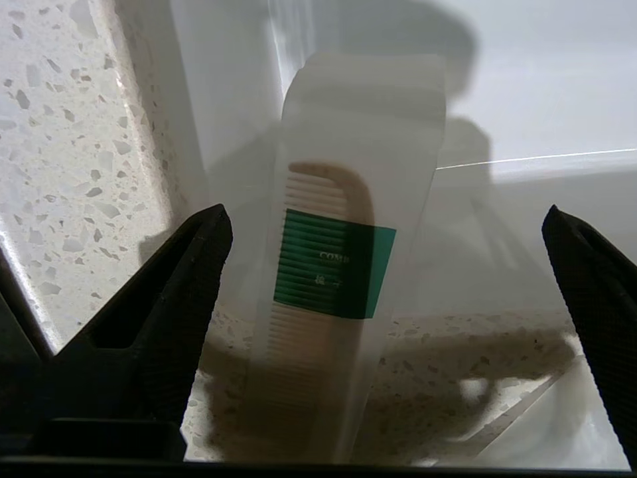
is the camera less than 6 cm away from the spot at pixel (86, 221)
Answer yes or no.
No.
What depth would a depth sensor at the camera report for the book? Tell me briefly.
I can't tell, because I don't see any book.
Find the depth of the green label. Tell me briefly.
It's about 11.5 cm away.
Checking: how far is the spot at pixel (323, 189) from my camera right now? Tell me briefly.
Close to 10.9 cm.
